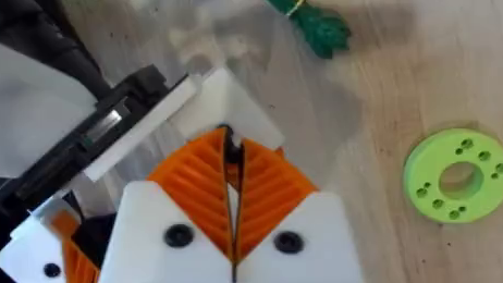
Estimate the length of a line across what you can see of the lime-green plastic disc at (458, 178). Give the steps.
True span ~ 9.0 cm
Opposite edges: (458, 128), (458, 222)
Span in the image = 222 - 128 = 94 px
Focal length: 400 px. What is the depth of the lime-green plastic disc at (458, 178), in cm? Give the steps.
Distance = focal length * true span / span in the image = 400 * 9.0 / 94 = 38.3 cm
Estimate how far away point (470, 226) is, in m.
0.394
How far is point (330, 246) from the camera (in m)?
0.135
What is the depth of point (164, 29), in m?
0.372
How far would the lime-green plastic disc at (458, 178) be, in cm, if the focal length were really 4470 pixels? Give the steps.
Distance = focal length * true span / span in the image = 4470 * 9.0 / 94 = 428.0 cm
